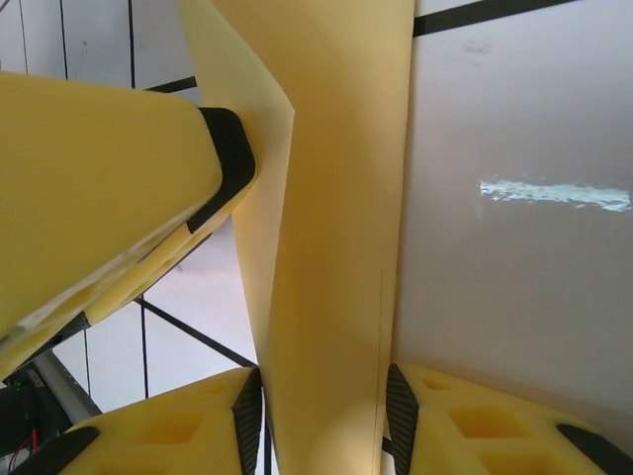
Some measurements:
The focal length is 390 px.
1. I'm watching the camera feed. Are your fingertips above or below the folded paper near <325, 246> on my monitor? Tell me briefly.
The fingertips appear below the folded paper near <325, 246> in the 2D image.
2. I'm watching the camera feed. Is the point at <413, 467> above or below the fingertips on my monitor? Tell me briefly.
The point at <413, 467> appears below the fingertips in the shot.
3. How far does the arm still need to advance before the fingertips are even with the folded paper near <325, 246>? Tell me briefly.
Around 1.2 centimeters forward.
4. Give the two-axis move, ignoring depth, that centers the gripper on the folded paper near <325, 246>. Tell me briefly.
Jog 0.0 centimeters right and 3.1 centimeters up.
